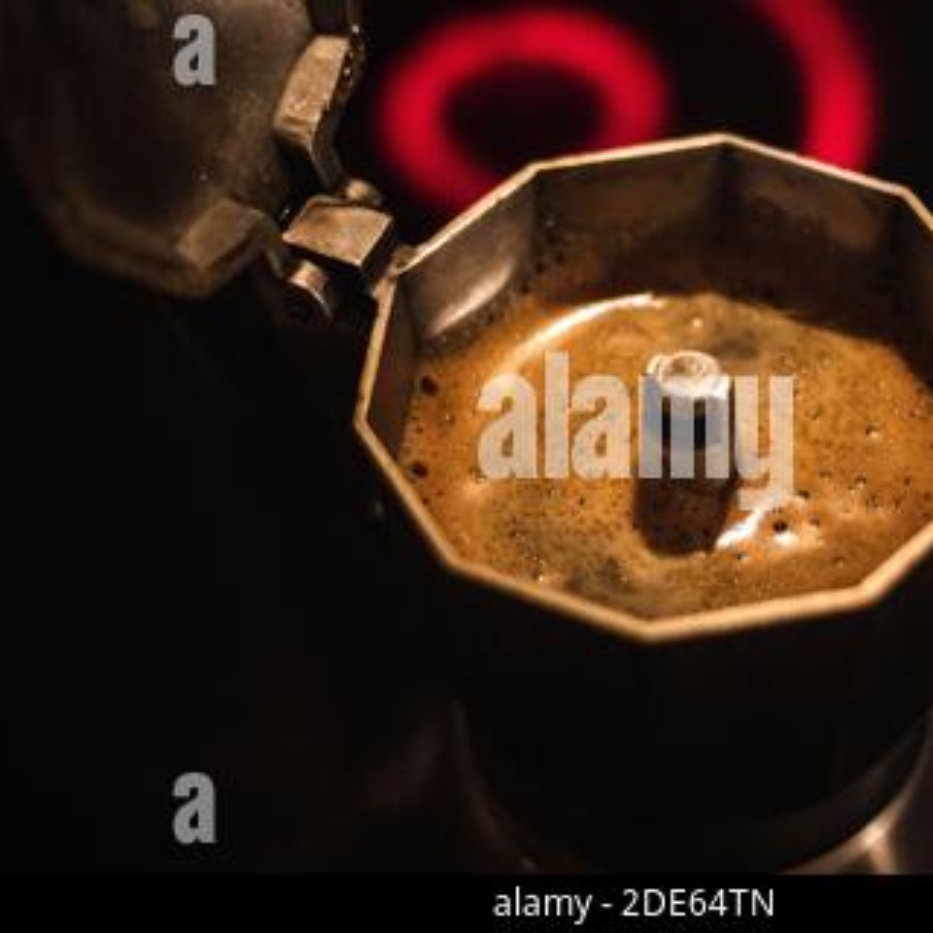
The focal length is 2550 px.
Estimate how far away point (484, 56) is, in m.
0.493
